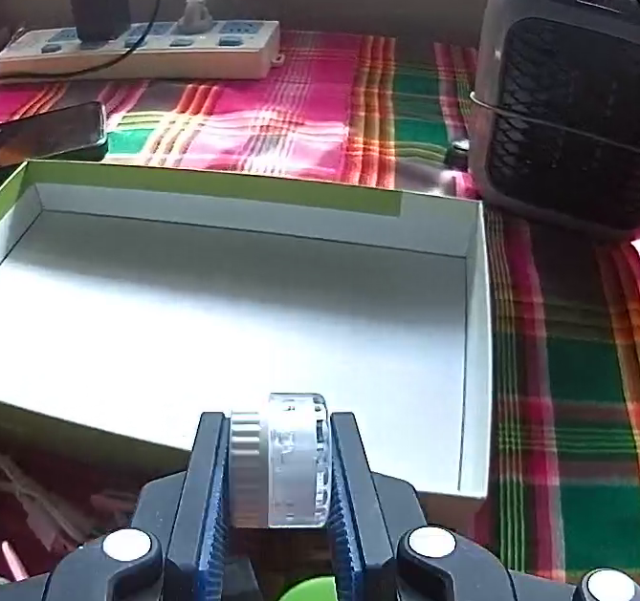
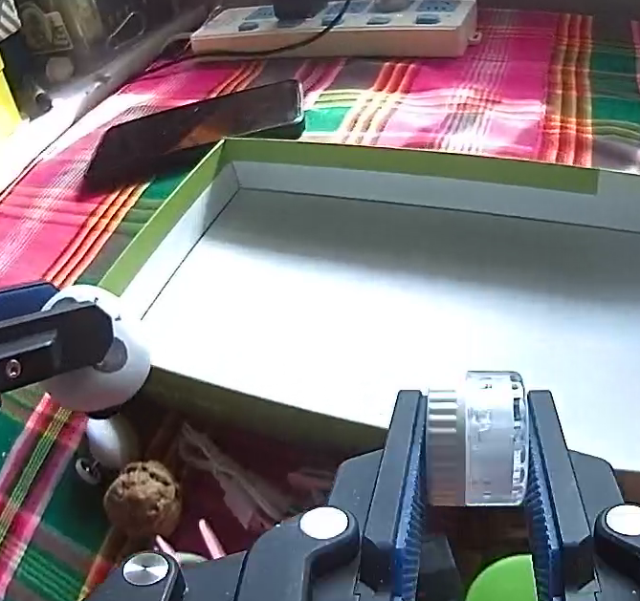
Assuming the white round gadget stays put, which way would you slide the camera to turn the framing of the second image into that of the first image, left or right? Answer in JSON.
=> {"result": "right"}
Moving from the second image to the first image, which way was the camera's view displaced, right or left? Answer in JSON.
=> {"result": "right"}
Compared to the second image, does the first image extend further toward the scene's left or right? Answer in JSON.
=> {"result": "right"}
